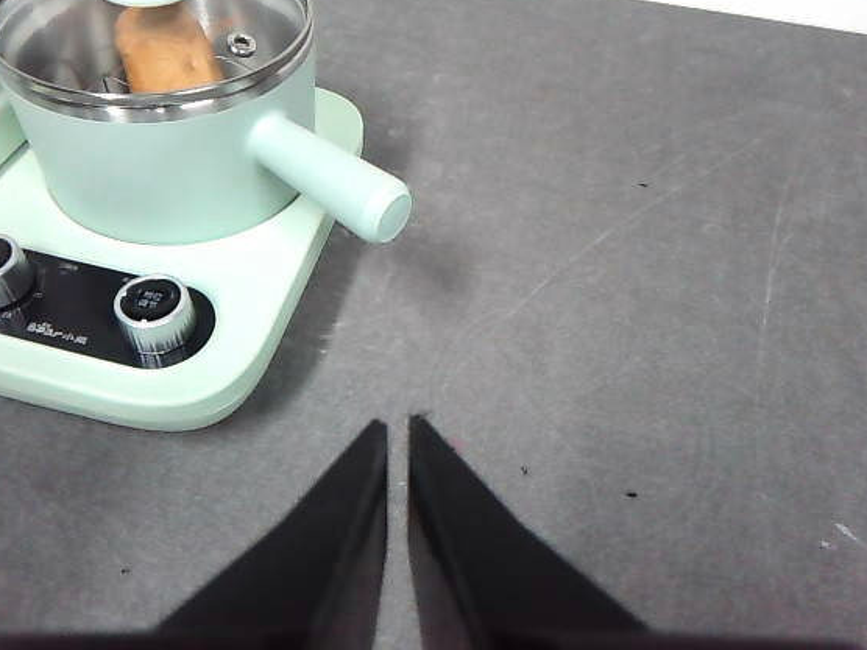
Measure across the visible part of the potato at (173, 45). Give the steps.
Actual span ≈ 4.5 cm
Edge pixels: (120, 54), (209, 40)
Span in the image = √((209 - 120)² + (54 - 40)²) = 90 px
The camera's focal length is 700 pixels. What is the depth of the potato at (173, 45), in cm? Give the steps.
Distance from the camera = focal length · actual span / span in the image = 700 · 4.5 / 90 = 35.0 cm
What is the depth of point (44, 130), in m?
0.333
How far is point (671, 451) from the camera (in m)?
0.367
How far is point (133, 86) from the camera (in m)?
0.359
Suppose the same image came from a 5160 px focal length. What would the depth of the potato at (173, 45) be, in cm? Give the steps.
Distance from the camera = focal length · actual span / span in the image = 5160 · 4.5 / 90 = 258.0 cm
